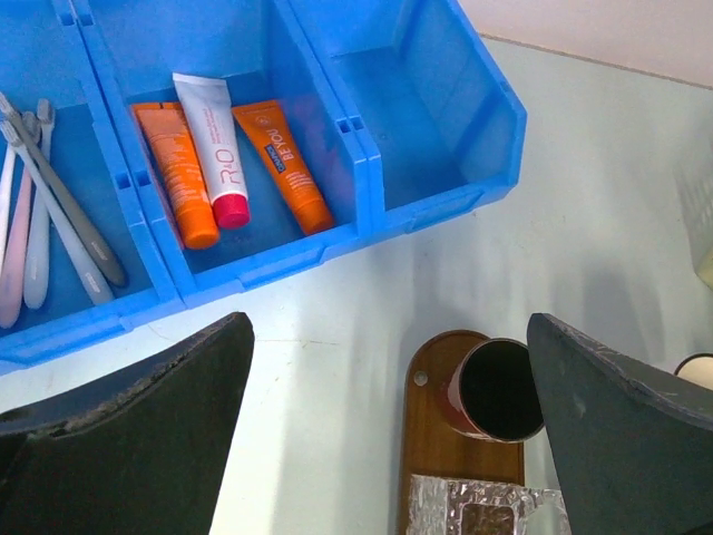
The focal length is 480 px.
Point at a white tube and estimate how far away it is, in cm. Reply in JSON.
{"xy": [201, 91], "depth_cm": 45.0}
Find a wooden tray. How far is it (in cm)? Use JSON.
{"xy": [440, 451], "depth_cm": 37.3}
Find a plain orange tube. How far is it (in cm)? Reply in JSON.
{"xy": [162, 119], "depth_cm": 43.2}
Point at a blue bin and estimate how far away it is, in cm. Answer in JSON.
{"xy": [430, 103], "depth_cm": 51.1}
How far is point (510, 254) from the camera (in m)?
0.485
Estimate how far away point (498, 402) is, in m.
0.347
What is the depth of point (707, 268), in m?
0.510
